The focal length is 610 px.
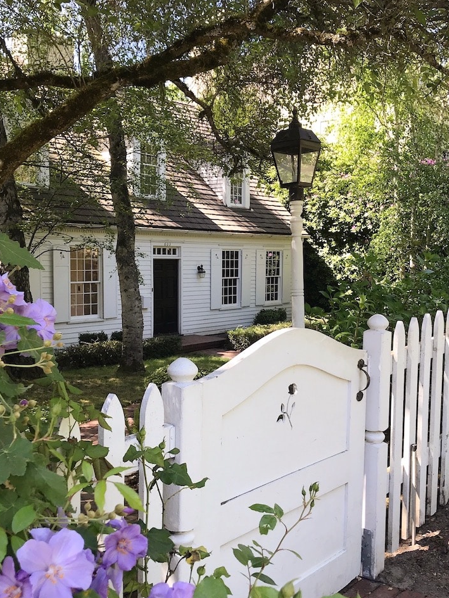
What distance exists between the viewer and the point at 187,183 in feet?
51.0

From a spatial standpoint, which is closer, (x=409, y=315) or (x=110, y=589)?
(x=110, y=589)

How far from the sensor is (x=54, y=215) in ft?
35.8

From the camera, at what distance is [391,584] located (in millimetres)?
3362

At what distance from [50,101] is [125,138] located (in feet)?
13.1

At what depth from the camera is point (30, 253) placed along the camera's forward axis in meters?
1.47

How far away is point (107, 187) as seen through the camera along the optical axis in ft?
38.9

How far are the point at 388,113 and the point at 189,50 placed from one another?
1204 cm

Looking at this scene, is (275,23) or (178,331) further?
(178,331)

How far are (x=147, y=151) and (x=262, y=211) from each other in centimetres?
1170

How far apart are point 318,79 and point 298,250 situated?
463cm

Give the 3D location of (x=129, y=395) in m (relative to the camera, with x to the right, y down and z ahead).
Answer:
(-1.63, 1.66, 10.48)

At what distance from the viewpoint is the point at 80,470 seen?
4.92 ft

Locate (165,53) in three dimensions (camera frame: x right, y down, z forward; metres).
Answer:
(-0.52, -2.18, 5.56)

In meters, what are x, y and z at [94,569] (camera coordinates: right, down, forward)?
(-0.24, 0.51, 1.13)

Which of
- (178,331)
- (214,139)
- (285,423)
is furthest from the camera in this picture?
(178,331)

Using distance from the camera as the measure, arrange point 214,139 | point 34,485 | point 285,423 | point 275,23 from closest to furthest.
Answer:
point 34,485 → point 285,423 → point 275,23 → point 214,139

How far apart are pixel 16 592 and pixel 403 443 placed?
11.4 feet

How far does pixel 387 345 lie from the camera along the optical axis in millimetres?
3528

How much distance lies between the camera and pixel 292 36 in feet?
17.8

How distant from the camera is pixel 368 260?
484 cm

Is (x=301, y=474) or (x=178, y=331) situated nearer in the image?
(x=301, y=474)

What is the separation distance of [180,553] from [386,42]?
502 centimetres
